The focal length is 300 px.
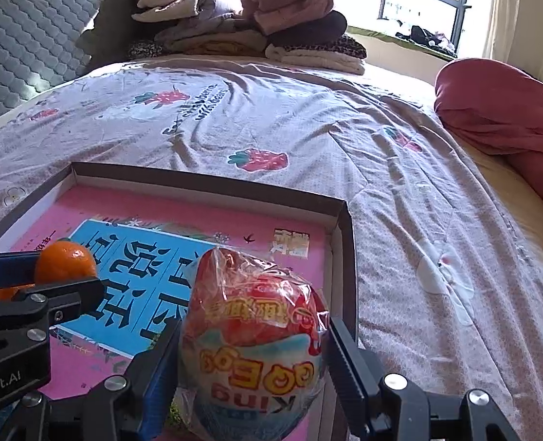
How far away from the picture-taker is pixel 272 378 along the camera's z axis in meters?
0.08

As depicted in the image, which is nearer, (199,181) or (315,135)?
(199,181)

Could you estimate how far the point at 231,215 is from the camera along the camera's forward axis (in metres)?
0.28

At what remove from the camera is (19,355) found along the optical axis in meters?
0.06

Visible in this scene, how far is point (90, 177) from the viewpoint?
29.2 centimetres

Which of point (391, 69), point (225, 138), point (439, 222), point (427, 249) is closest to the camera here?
point (427, 249)

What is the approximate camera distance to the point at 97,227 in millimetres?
245

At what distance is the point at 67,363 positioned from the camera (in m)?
0.14

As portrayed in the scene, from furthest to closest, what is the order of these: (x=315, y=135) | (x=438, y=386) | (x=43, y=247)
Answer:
(x=315, y=135) > (x=43, y=247) > (x=438, y=386)

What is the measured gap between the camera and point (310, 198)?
0.27m

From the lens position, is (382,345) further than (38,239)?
No

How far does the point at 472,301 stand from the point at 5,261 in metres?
0.34

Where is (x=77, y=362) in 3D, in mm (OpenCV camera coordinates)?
(-121, 86, 141)

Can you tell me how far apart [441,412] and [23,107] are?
90.2 cm

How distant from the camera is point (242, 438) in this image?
83mm

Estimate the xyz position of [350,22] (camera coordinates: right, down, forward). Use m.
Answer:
(0.744, -1.841, 2.257)

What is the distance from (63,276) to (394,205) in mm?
319

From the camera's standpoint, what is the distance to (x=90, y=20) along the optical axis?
80.1cm

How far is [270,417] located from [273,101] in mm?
552

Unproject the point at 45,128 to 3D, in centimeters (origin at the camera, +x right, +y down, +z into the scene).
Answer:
(-41.2, -18.3, 41.9)

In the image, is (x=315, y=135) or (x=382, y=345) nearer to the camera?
(x=382, y=345)

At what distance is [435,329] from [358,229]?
123 mm

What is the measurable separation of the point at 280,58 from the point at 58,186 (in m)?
0.99
